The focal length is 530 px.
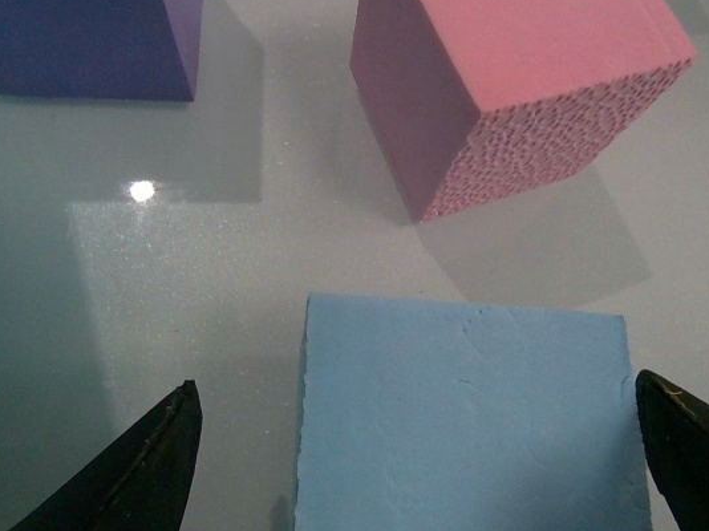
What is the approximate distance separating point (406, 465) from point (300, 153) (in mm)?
116

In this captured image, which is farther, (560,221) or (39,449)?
(560,221)

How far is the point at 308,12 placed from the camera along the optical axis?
0.194 m

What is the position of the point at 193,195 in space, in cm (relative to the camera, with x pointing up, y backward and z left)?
(2.2, -16.6, 5.1)

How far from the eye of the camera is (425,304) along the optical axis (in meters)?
0.096

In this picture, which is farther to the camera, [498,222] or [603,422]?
[498,222]

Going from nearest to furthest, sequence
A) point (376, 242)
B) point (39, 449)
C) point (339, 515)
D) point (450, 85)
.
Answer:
point (339, 515) < point (450, 85) < point (39, 449) < point (376, 242)

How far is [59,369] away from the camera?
145 mm

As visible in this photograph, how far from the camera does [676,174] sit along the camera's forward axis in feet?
0.627

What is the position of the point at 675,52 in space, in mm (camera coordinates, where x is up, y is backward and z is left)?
(50, -122, -75)

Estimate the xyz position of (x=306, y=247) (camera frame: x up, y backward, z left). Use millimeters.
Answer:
(6, -165, 15)

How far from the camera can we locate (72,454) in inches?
5.48

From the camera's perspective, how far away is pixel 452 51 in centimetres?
11.4

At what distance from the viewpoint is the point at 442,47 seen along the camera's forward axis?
116 mm

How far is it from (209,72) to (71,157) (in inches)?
2.09

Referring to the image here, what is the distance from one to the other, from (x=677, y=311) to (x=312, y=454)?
0.145 meters

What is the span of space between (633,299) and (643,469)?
0.098 metres

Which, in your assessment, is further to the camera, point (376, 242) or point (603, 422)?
point (376, 242)

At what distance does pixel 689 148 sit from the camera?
19.6 cm

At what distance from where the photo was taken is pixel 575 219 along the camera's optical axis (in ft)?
0.591

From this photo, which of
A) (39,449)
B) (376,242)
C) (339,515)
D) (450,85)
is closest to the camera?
(339,515)

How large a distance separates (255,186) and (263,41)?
57mm
